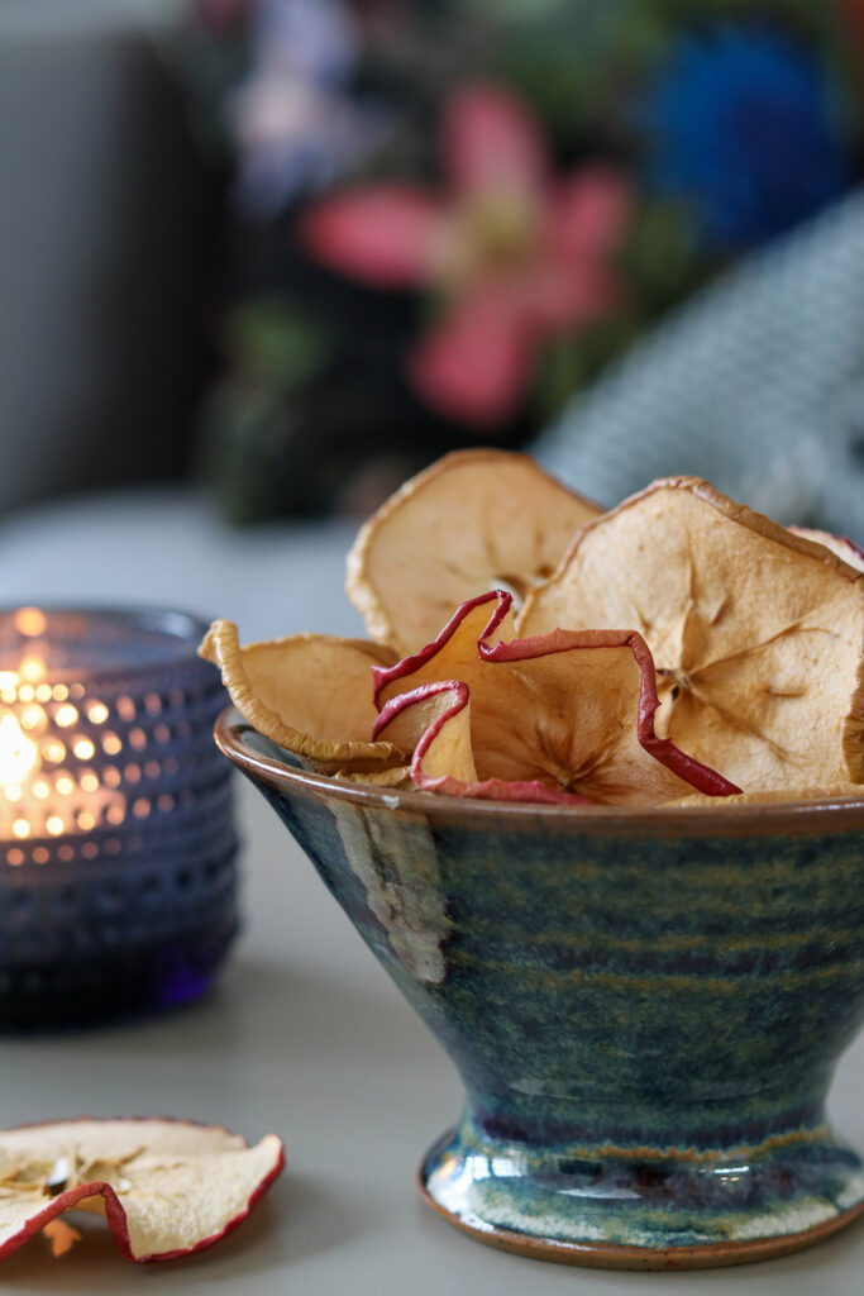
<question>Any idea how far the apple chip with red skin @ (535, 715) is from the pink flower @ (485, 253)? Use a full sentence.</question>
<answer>Between the apple chip with red skin @ (535, 715) and the pink flower @ (485, 253), the distance is 39.8 cm.</answer>
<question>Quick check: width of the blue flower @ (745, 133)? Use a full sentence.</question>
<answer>The width of the blue flower @ (745, 133) is 6.5 cm.</answer>
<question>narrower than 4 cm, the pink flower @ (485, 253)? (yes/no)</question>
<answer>no</answer>
